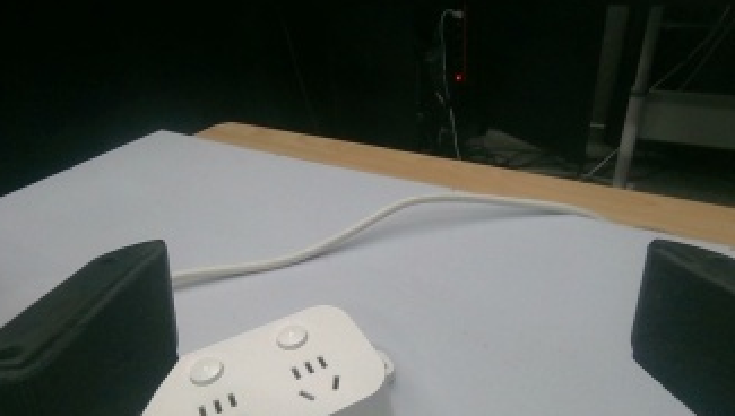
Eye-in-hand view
Of the tiny red light at <460, 75> and pixel <480, 240>, the lower depth value goes to pixel <480, 240>.
Pixel <507, 107> sits 2.0 metres from the camera.
Of pixel <609, 206> and pixel <437, 378>, the one farther from the camera is pixel <609, 206>.
From where the picture was taken, pixel <609, 116> is about 1.8 metres away.
Pixel <351, 10> is at a depth of 1.5 metres.
From where the picture was taken, pixel <591, 64> is about 1.7 metres away.
